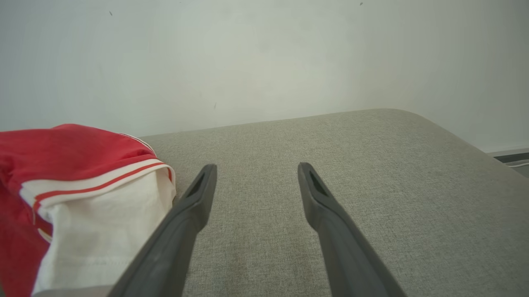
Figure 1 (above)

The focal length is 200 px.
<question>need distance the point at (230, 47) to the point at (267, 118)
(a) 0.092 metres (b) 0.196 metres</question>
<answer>(b)</answer>
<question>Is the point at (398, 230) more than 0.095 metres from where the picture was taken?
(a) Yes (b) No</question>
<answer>(a)</answer>
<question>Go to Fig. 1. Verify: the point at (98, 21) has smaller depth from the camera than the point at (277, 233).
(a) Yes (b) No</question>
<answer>(b)</answer>
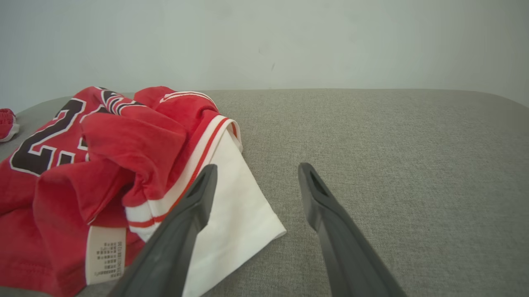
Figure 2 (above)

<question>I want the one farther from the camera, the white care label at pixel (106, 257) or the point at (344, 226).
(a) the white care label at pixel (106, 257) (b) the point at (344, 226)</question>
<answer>(a)</answer>
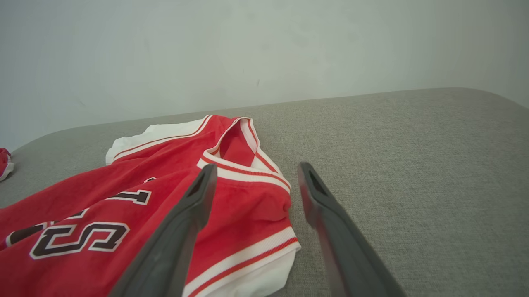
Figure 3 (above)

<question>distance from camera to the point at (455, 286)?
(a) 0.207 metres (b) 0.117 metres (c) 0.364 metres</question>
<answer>(b)</answer>
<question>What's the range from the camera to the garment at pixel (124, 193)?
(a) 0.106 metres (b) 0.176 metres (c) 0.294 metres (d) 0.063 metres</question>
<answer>(b)</answer>
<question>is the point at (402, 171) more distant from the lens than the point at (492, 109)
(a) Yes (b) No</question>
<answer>(b)</answer>
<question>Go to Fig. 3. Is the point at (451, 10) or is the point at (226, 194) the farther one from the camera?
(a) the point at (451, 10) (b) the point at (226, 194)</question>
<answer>(a)</answer>
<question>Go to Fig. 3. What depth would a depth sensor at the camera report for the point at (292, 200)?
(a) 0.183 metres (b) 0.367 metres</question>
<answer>(a)</answer>
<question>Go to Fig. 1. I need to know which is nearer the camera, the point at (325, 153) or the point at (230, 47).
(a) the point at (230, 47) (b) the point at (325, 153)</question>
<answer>(b)</answer>
